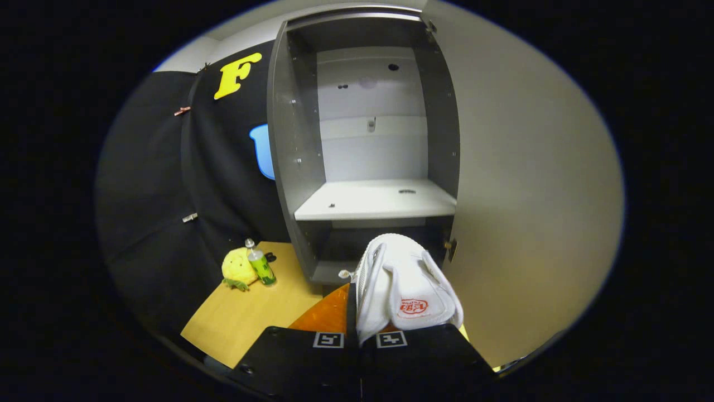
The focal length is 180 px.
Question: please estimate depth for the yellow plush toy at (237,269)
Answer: 19.3 inches

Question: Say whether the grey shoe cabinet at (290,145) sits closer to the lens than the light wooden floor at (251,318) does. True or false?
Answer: True

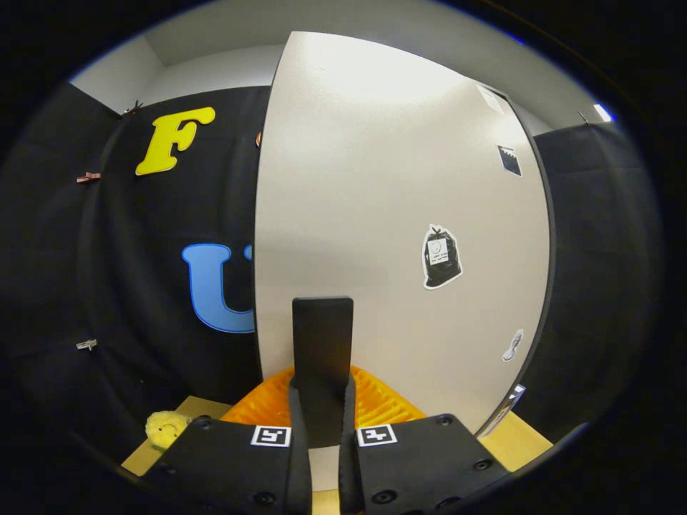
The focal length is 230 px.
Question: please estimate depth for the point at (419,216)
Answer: 7.5 inches

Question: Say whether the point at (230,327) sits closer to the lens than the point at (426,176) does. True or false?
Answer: False

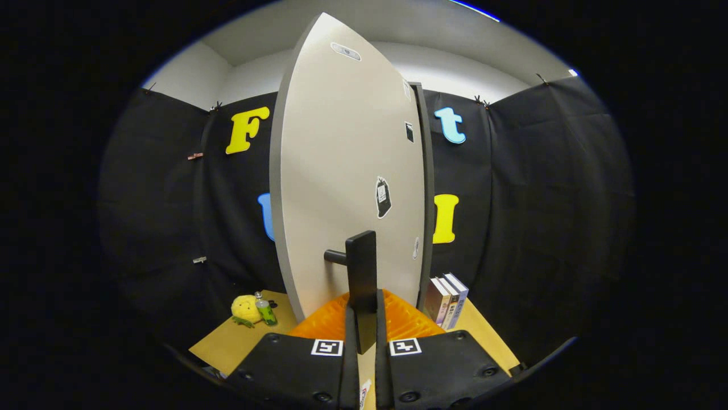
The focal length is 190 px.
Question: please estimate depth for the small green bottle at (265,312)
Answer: 21.6 inches

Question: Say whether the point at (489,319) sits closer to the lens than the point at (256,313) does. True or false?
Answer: False

